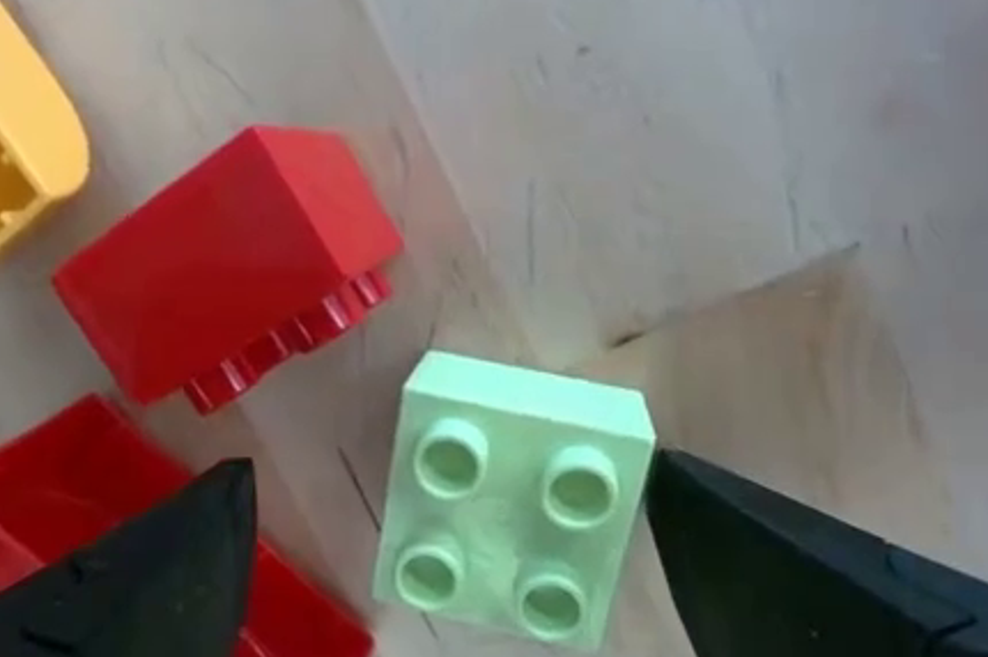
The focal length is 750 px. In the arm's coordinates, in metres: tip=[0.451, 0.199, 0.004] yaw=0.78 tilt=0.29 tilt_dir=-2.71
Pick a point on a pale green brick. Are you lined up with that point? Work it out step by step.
Pale green brick: pixel (508, 527)
Going straight down, the gripper lands at: (474, 500)
Error right in the picture ≈ 0.006 m
Error up in the picture ≈ 0.002 m
Picture right, in the arm's axes = (cos(yaw), sin(yaw)) = (cos(0.78), sin(0.78)) = (0.711, 0.703)
Picture up, in the arm's axes = (-sin(yaw), cos(yaw)) = (-0.703, 0.711)
Move = error right × picture right + error up × picture up = 0.006 × (0.711, 0.703) + 0.002 × (-0.703, 0.711) = (0.003, 0.006) m
Goal = tip + move = (0.451, 0.199) + (0.003, 0.006) = (0.454, 0.205) m
Length of the move = √(0.003² + 0.006²) = 0.007 m
Lined up (within 0.02 m)? 0.007 < 0.02, so yes
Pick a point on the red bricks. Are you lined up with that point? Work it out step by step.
Red bricks: pixel (233, 265)
Going straight down, the gripper lands at: (474, 500)
Error right in the picture ≈ -0.024 m
Error up in the picture ≈ 0.036 m
Picture right, in the arm's axes = (cos(yaw), sin(yaw)) = (cos(0.78), sin(0.78)) = (0.711, 0.703)
Picture up, in the arm's axes = (-sin(yaw), cos(yaw)) = (-0.703, 0.711)
Move = error right × picture right + error up × picture up = -0.024 × (0.711, 0.703) + 0.036 × (-0.703, 0.711) = (-0.042, 0.009) m
Goal = tip + move = (0.451, 0.199) + (-0.042, 0.009) = (0.409, 0.208) m
Length of the move = √((-0.042)² + 0.009²) = 0.043 m
Lined up (within 0.02 m)? 0.043 ≥ 0.02, so no
